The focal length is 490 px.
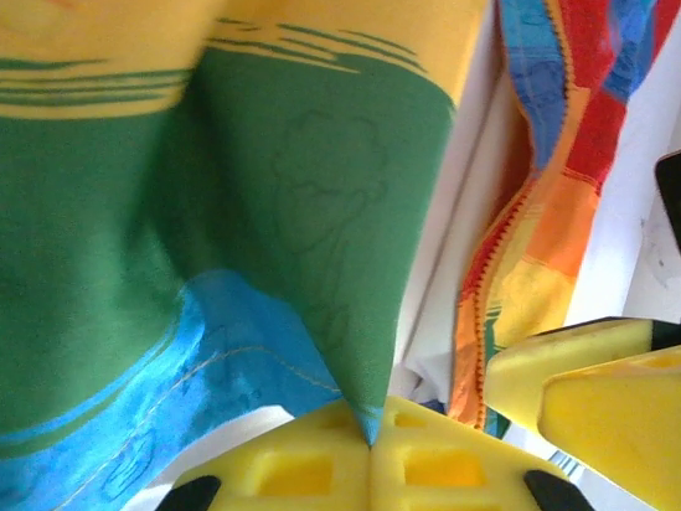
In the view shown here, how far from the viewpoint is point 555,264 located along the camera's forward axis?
0.279 meters

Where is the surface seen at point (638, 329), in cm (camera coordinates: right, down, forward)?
(10.1, 2.5, 16.1)

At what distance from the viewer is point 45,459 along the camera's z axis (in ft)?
0.293

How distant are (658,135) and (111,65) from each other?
22.99 inches

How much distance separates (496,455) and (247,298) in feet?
0.204

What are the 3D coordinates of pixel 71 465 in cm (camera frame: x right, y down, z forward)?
(-5.1, 4.0, 9.5)

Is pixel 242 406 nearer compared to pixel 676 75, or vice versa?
pixel 242 406

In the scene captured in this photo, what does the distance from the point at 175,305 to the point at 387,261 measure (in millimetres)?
51

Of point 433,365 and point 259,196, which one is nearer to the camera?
point 259,196

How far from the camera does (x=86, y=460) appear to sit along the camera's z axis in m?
0.098

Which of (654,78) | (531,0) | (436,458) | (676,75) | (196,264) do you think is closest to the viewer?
(436,458)

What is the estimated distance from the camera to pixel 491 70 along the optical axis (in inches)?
7.61

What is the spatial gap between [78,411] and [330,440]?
1.91 inches

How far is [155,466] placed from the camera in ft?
0.391

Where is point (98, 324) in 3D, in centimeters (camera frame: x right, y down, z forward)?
(-4.3, 1.2, 8.9)

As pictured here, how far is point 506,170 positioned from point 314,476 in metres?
0.166

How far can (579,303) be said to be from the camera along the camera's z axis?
424 millimetres

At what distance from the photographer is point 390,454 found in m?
0.070

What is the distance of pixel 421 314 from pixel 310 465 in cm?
13.4

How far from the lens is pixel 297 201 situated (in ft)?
0.274

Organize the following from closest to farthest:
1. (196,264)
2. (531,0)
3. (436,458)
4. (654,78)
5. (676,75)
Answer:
1. (436,458)
2. (196,264)
3. (531,0)
4. (654,78)
5. (676,75)

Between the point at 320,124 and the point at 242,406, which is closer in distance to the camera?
the point at 320,124

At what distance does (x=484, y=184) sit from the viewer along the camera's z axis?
20.1cm
